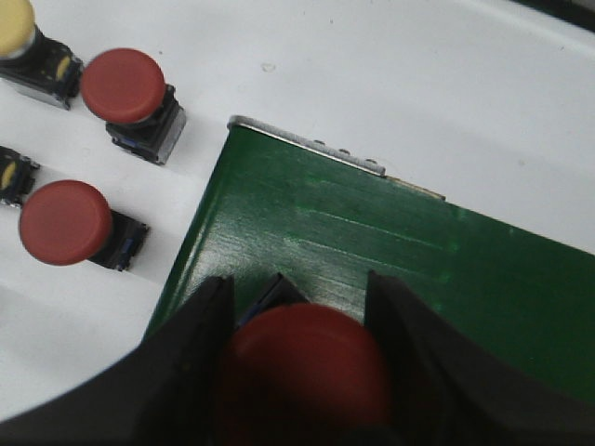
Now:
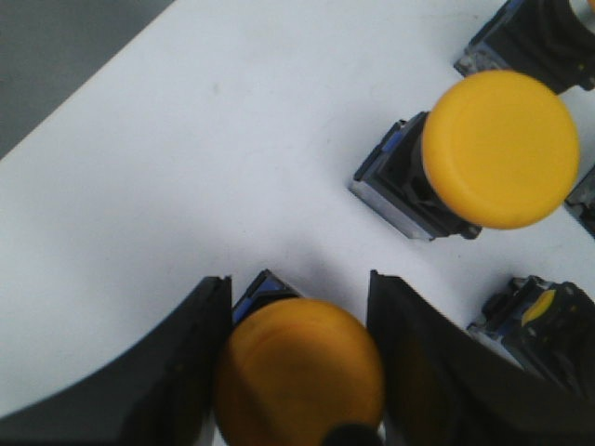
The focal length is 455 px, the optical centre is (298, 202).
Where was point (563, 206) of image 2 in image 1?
[123, 149]
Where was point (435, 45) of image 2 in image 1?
[2, 83]
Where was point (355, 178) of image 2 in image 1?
out of view
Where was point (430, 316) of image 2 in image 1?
on the gripper
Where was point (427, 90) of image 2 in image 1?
[4, 113]
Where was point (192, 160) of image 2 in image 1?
out of view
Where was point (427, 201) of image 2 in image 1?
out of view
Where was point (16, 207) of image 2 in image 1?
out of view
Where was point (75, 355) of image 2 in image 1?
out of view
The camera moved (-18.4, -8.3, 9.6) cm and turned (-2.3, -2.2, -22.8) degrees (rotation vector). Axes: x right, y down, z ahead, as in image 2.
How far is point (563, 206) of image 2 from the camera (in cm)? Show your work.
Same point in image 1: (123, 149)
Lens distortion: small
With the camera's turn undone = (123, 149) rotated by (2.3, 2.2, 22.8) degrees = (178, 71)
Disparity in x = 178 - 563 = -385 px
Pixels from centre = 178 - 298 = -120 px
Depth = (focal length * move right - pixels from centre * move ahead) / disparity = (455 * (-18.4) - (-120) * 9.6) / (-385) = (-8372 - (-1152)) / (-385) = -7220 / (-385) = 18.8 cm
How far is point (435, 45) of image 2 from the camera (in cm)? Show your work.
Same point in image 1: (2, 83)
Lens distortion: small
With the camera's turn undone = (2, 83) rotated by (2.3, 2.2, 22.8) degrees = (93, -36)
Disparity in x = 93 - 435 = -342 px
Pixels from centre = 93 - 298 = -205 px
Depth = (focal length * move right - pixels from centre * move ahead) / disparity = (455 * (-18.4) - (-205) * 9.6) / (-342) = (-8372 - (-1968)) / (-342) = -6404 / (-342) = 18.7 cm
